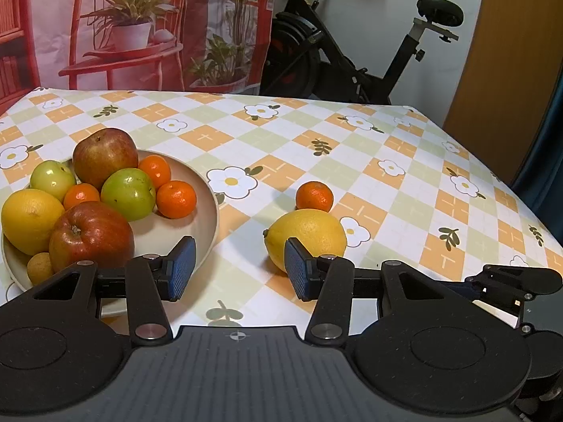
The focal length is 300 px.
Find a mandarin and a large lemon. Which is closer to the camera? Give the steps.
Mandarin: at (314, 196), depth ≈ 27.6 cm
Large lemon: at (308, 234), depth ≈ 20.8 cm
Compare the depths: 20.8 < 27.6
Closer to the camera: large lemon
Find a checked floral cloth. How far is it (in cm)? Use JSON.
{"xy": [384, 150], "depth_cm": 42.9}
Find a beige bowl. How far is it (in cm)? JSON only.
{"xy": [210, 198], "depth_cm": 26.5}
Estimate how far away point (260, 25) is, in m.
1.226
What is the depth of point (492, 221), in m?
0.301
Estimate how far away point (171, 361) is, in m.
0.049
